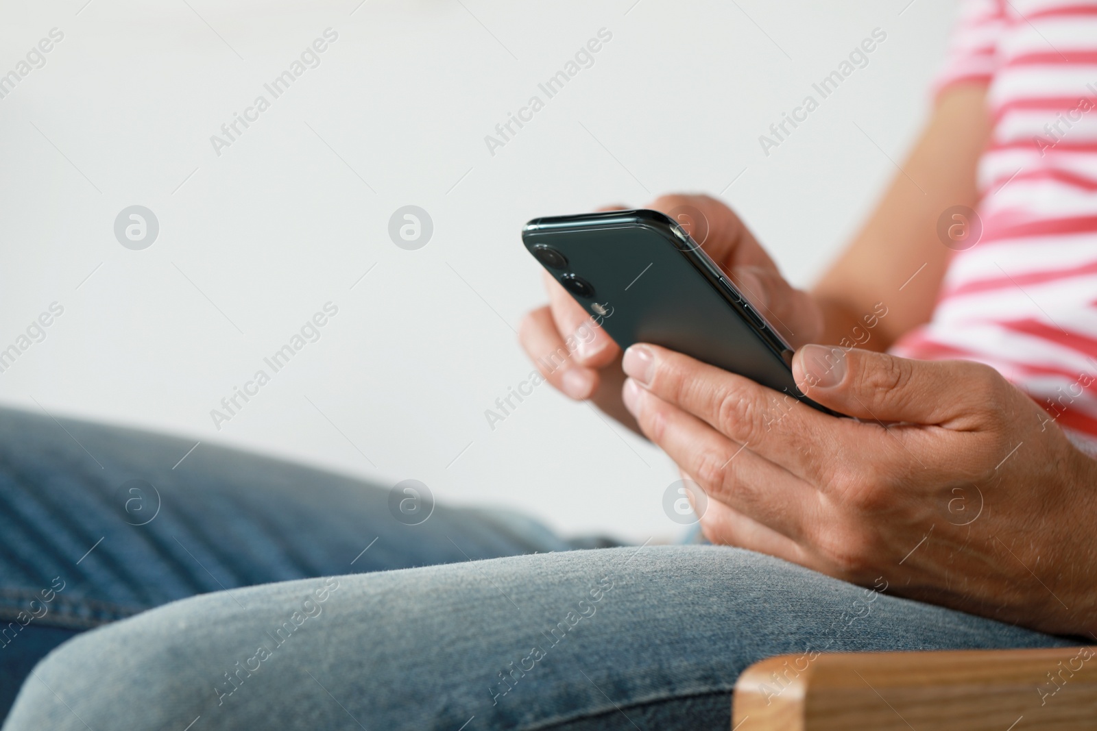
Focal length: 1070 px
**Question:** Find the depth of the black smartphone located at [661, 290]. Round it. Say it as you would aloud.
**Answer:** Fifteen inches

